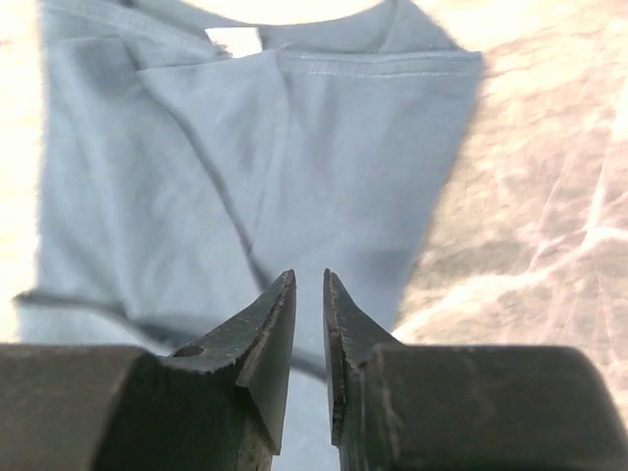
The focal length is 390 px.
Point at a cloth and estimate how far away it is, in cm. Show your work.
Position in the image: (206, 172)
Opposite edges: (45, 158), (439, 189)
Size in the image = √((439 - 45)² + (189 - 158)²) = 395 px
Real size ≈ 23.8 cm
Distance from the camera = focal length × real size / size in the image = 390 × 23.8 / 395 = 23.5 cm
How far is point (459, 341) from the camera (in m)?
0.214
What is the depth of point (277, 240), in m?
0.222
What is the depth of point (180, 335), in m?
0.237
